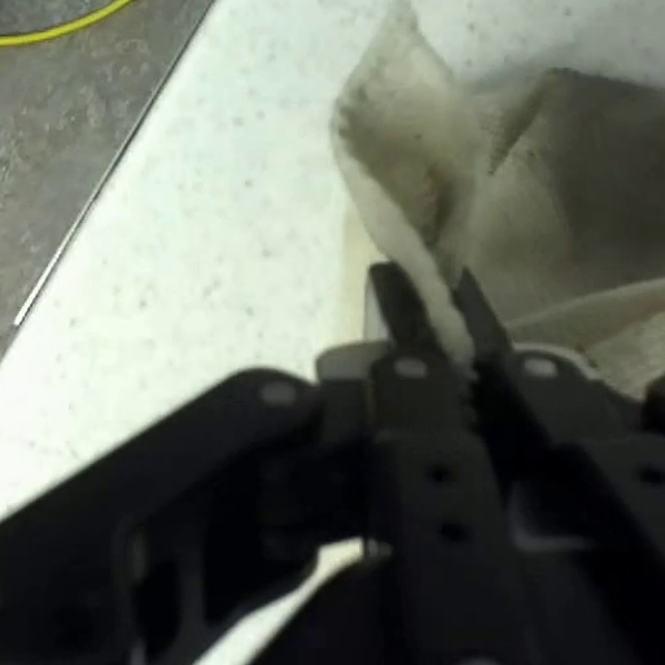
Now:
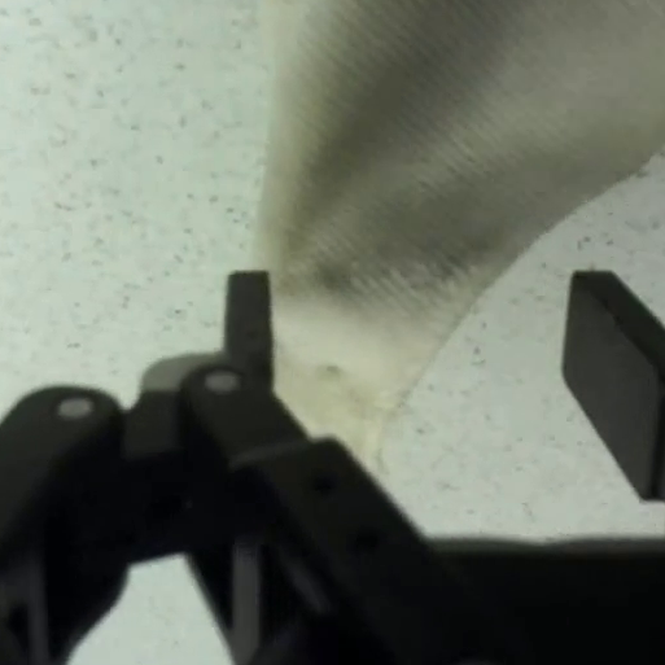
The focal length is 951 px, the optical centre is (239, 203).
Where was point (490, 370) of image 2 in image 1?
out of view
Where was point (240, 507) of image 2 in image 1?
on the gripper
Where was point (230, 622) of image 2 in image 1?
on the gripper
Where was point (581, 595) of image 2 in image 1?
on the gripper
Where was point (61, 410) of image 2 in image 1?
on the gripper
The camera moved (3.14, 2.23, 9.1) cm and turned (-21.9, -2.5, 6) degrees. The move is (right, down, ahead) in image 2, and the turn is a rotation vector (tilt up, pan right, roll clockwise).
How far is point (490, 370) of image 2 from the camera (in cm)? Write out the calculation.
Match in image 1: out of view, so can't triangulate
Depth by eye ≈ 25.1 cm
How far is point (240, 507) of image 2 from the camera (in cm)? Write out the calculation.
Match in image 1: it moves with the camera, so can't triangulate
Depth by eye ≈ 9.9 cm
